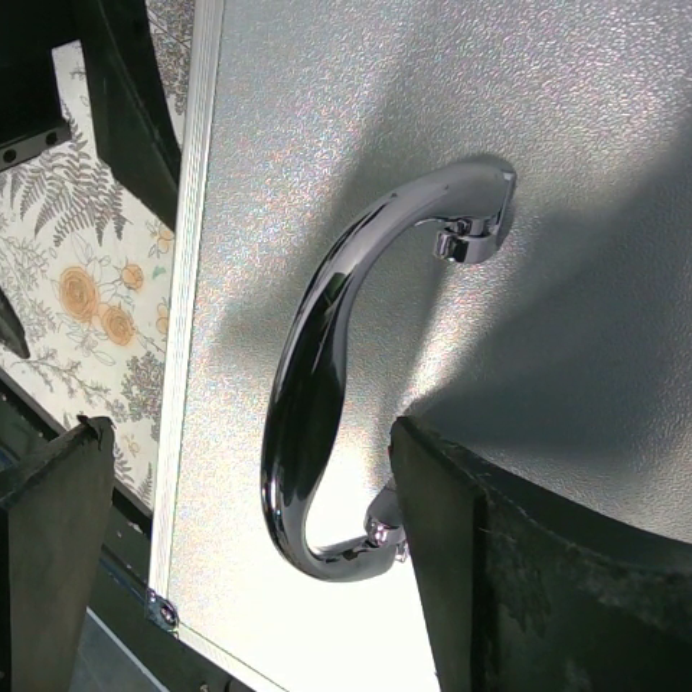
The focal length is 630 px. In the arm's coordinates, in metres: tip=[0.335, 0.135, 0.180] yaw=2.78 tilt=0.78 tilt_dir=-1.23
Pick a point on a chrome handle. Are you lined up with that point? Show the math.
Chrome handle: at (456, 198)
Spot straight below the gripper: (295, 402)
Gap right in the picture: about 0.042 m
Gap up in the picture: about 0.055 m
Picture right, in the arm's axes = (cos(yaw), sin(yaw)) = (cos(2.78), sin(2.78)) = (-0.935, 0.354)
Picture up, in the arm's axes = (-sin(yaw), cos(yaw)) = (-0.354, -0.935)
Move = gap right * picture right + gap up * picture up = 0.042 * (-0.935, 0.354) + 0.055 * (-0.354, -0.935) = (-0.059, -0.037) m
Target = tip + move = (0.335, 0.135) + (-0.059, -0.037) = (0.276, 0.098) m
Distance to move = sqrt((-0.059)^2 + (-0.037)^2) = 0.070 m
Lined up (within 0.02 m)? 0.070 >= 0.02, so no
